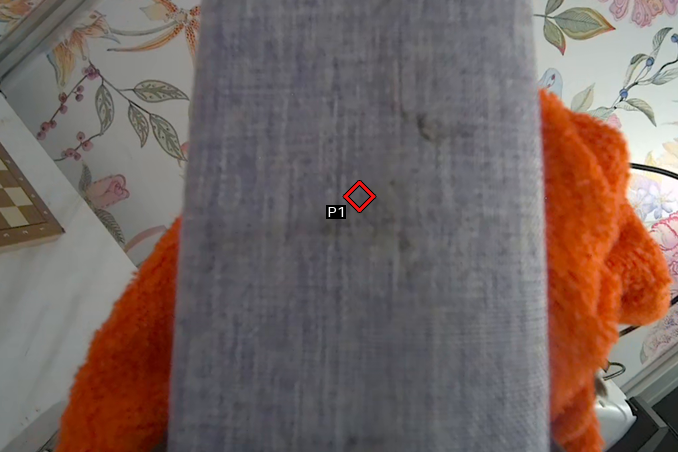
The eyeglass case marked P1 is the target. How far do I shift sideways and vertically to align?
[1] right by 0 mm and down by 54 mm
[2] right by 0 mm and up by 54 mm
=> 2
